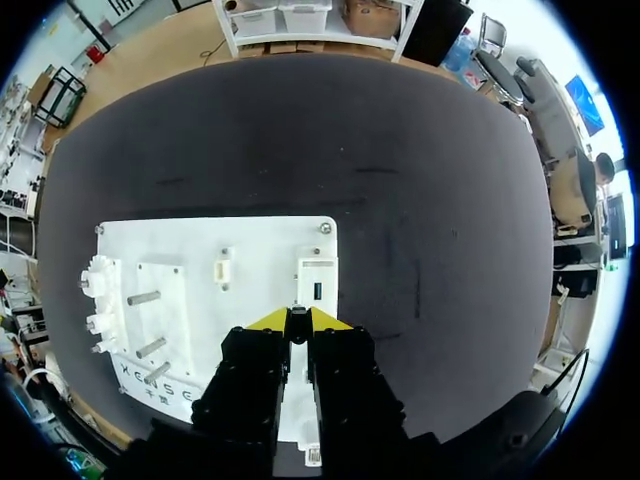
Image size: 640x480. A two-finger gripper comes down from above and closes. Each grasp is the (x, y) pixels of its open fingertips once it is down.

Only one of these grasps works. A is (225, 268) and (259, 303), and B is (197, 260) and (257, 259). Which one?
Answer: B

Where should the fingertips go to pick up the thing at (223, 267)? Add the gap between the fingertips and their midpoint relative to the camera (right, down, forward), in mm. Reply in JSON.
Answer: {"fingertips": [[208, 268], [243, 266]], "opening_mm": 33, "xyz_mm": [-70, 29, 168]}

